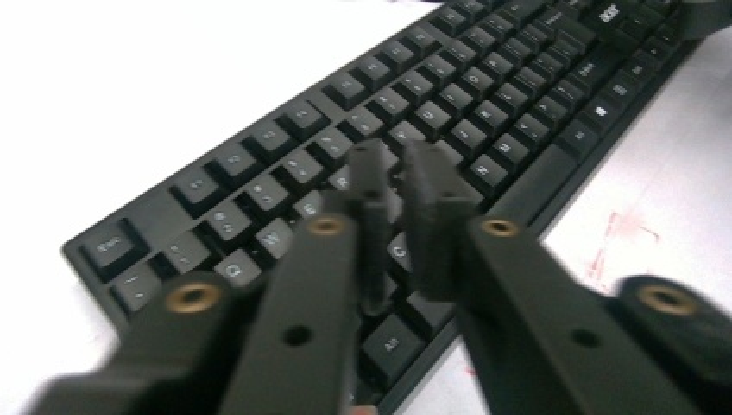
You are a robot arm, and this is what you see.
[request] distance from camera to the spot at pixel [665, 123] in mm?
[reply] I'd say 225 millimetres.
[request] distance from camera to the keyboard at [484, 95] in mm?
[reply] I'd say 195 millimetres.
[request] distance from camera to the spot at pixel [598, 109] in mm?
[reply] I'd say 196 millimetres.
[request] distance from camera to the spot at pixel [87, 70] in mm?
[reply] I'd say 206 millimetres.
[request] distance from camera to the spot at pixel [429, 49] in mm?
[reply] I'd say 206 millimetres.
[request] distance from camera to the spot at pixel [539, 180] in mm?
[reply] I'd say 172 millimetres.
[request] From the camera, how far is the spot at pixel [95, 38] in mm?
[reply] 219 millimetres, roughly.
